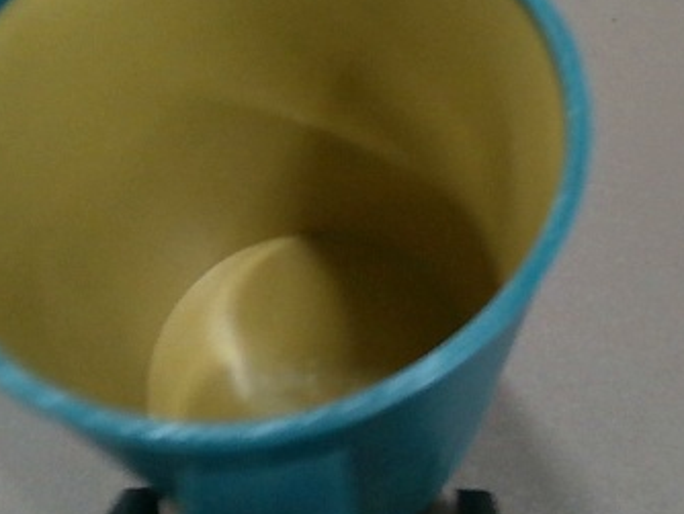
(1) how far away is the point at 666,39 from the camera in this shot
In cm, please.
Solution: It's 22.1 cm away.
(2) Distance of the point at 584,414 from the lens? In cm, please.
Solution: The depth is 17.0 cm.
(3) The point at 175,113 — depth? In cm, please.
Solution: Roughly 14.1 cm from the viewpoint.
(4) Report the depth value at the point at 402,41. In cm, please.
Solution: Roughly 12.7 cm.
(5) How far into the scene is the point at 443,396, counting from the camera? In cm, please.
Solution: 8.4 cm, roughly.
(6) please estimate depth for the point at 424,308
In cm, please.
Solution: It's about 18.2 cm away.
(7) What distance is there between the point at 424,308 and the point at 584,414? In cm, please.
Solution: Roughly 4.2 cm in a straight line.
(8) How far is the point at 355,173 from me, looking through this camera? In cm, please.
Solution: Approximately 16.6 cm.
